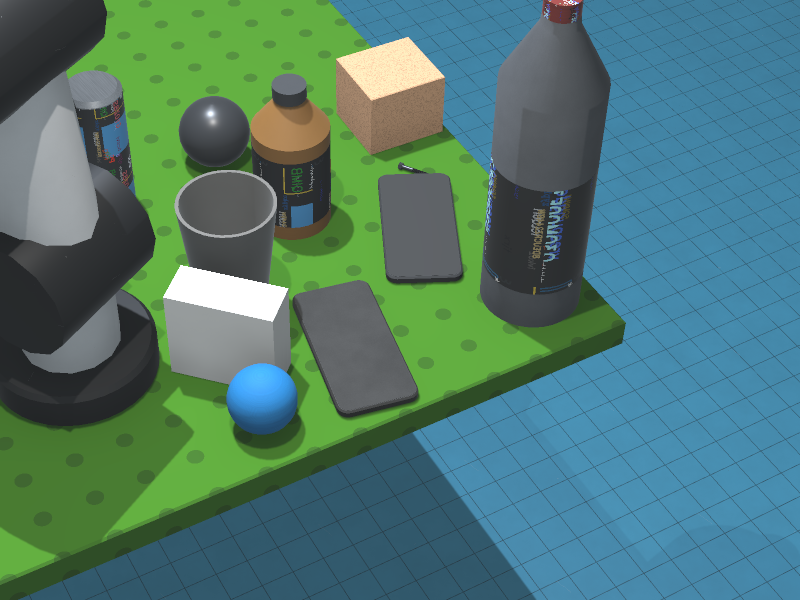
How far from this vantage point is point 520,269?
131.4 centimetres

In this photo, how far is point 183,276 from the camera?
1.267 m

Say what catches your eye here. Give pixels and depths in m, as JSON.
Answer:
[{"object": "cup", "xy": [228, 214], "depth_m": 1.346}, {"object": "phone", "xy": [354, 348], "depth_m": 1.326}]

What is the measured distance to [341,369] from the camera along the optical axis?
4.292ft

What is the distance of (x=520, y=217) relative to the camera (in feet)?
4.184

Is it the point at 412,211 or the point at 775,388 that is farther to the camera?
the point at 775,388

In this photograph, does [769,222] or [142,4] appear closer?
[142,4]

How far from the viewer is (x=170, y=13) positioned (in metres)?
1.675

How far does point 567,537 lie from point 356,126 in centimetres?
87.6

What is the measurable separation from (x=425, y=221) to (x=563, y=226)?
0.194 m

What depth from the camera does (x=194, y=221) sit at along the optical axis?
1.330 meters

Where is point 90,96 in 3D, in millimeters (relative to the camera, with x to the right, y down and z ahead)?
(-266, -175, 1355)

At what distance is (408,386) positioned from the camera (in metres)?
1.297

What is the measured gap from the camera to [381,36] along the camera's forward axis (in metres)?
3.014

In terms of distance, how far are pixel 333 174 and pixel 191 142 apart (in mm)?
138

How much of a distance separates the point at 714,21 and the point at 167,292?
2061mm

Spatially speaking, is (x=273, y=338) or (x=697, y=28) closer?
(x=273, y=338)

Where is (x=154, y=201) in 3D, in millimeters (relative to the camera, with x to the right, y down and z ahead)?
(-228, -91, 1463)
